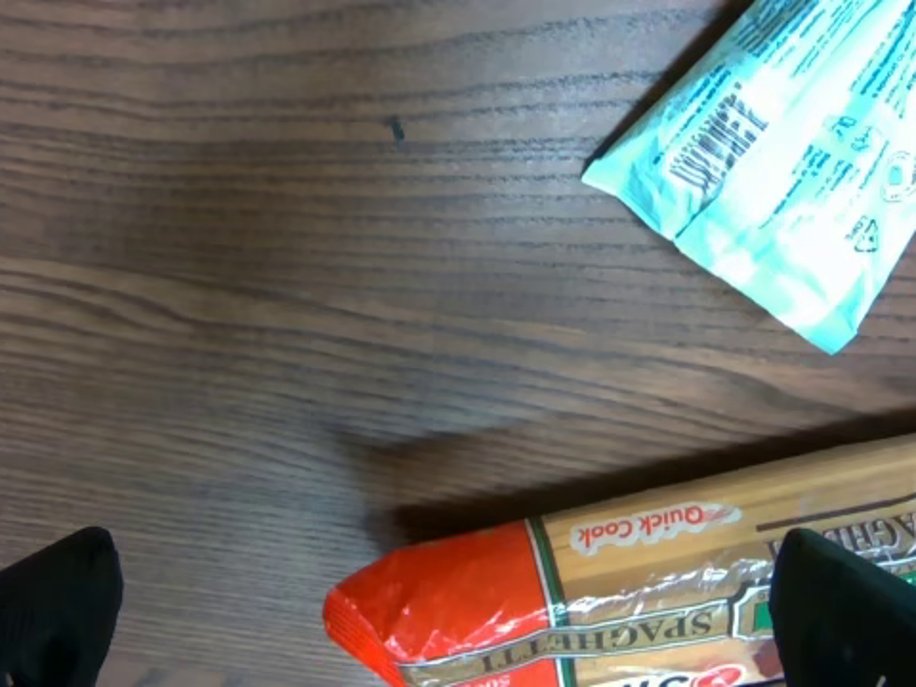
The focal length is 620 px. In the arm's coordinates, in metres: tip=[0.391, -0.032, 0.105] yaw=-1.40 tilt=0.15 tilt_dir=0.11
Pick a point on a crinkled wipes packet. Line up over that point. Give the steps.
Crinkled wipes packet: at (773, 168)
Where the gripper would land: (430, 343)
Offset right in the picture ≈ 0.089 m
Offset up in the picture ≈ 0.057 m
Picture right, in the arm's axes = (cos(yaw), sin(yaw)) = (cos(-1.40), sin(-1.40)) = (0.170, -0.985)
Picture up, in the arm's axes = (-sin(yaw), cos(yaw)) = (0.985, 0.170)
Move = offset right · picture right + offset up · picture up = 0.089 · (0.170, -0.985) + 0.057 · (0.985, 0.170) = (0.071, -0.078) m
Target = tip + move = (0.391, -0.032) + (0.071, -0.078) = (0.462, -0.110) m
Length of the move = √(0.071² + (-0.078)²) = 0.105 m
Lined up to begin with (within 0.02 m)? 0.105 ≥ 0.02, so no
